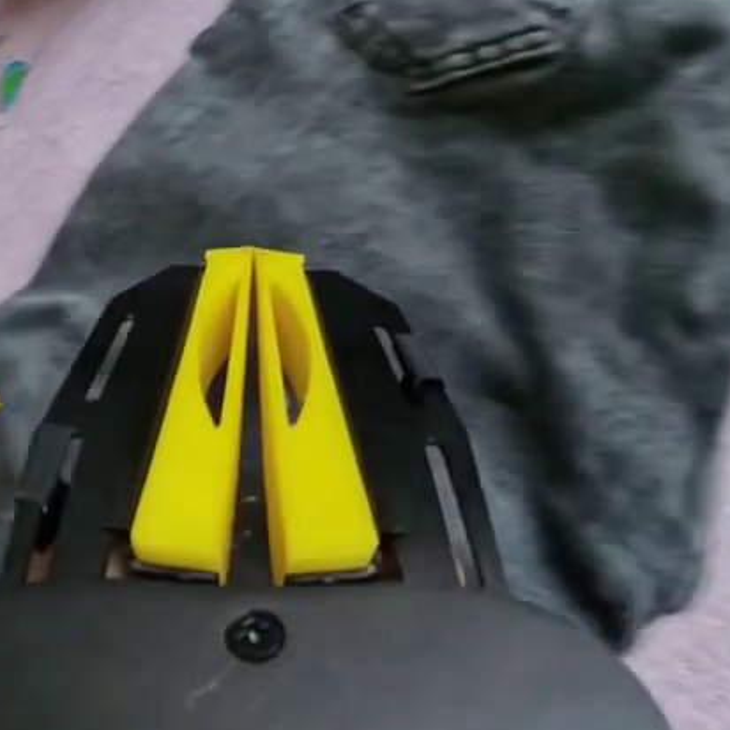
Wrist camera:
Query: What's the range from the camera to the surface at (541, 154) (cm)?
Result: Roughly 14.4 centimeters.
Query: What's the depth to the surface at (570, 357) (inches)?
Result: Roughly 5.5 inches.
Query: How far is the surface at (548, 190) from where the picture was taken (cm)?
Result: Roughly 14.3 centimeters.
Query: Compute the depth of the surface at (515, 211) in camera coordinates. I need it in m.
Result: Roughly 0.148 meters.
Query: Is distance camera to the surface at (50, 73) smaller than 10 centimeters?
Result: No.
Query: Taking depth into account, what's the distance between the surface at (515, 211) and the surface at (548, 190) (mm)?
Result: Roughly 12 millimeters.
